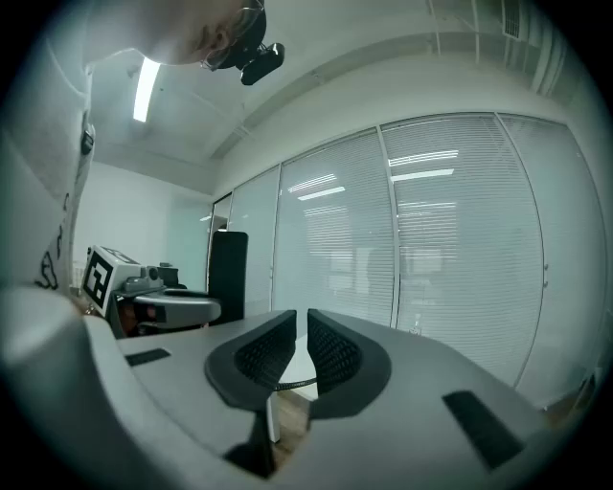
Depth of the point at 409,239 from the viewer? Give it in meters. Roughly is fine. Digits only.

0.78

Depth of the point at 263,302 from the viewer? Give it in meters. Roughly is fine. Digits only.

1.37

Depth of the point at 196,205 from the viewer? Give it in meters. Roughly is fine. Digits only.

2.39

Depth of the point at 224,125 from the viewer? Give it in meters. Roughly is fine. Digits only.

1.83

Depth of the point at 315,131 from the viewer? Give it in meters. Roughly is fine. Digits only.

1.28

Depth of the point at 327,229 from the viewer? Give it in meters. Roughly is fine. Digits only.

1.11

